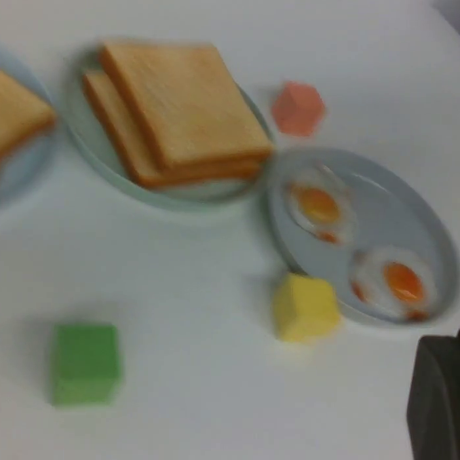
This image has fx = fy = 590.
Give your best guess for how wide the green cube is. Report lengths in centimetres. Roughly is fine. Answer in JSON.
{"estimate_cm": 4}
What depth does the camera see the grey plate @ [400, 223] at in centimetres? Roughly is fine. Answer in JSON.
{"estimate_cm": 56}
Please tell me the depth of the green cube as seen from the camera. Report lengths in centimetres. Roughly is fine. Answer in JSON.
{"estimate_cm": 33}
